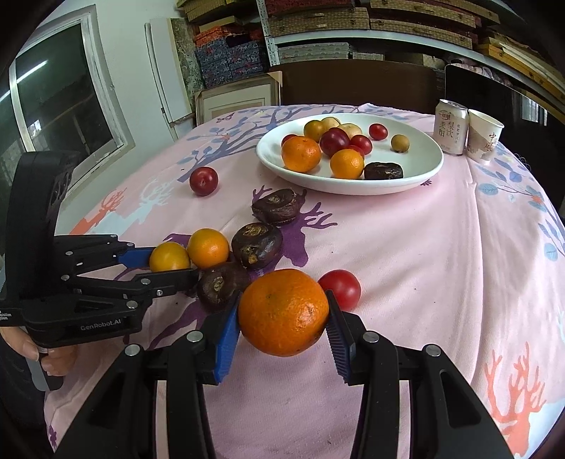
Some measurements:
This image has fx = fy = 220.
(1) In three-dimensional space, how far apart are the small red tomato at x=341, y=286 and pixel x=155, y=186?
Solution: Roughly 346 mm in a straight line.
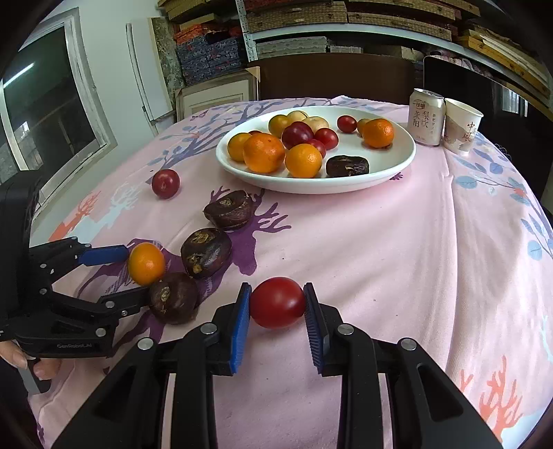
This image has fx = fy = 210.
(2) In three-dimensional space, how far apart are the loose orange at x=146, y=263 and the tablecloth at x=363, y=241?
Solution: Roughly 173 mm in a straight line.
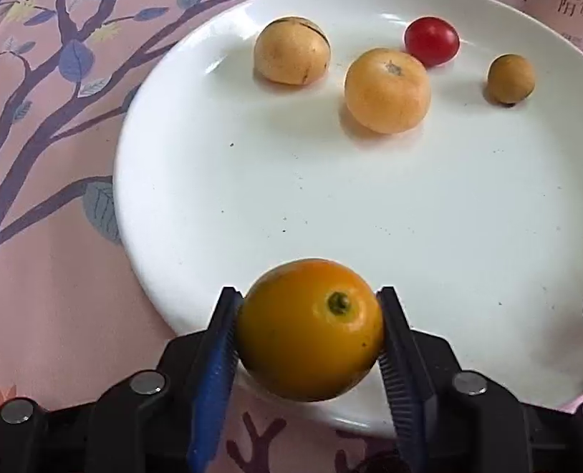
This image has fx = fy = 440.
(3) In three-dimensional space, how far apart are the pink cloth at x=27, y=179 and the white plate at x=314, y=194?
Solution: Roughly 154 mm in a straight line.
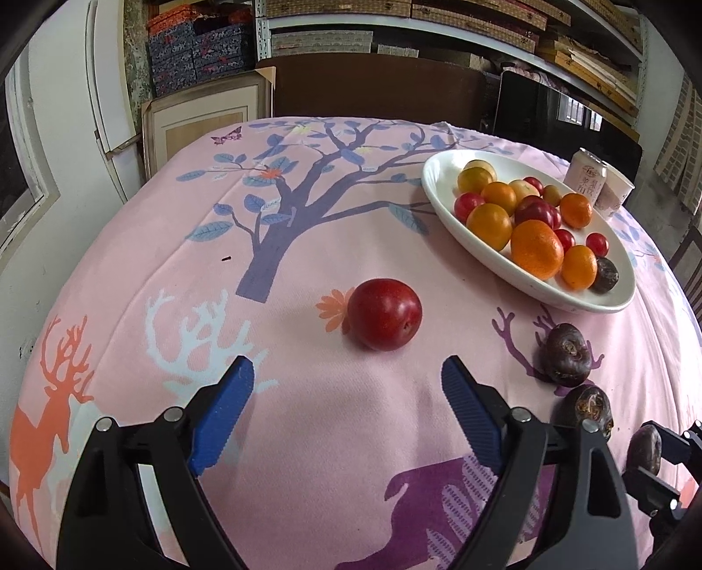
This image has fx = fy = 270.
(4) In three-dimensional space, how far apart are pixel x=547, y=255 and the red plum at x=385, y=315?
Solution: Roughly 129 mm in a straight line.
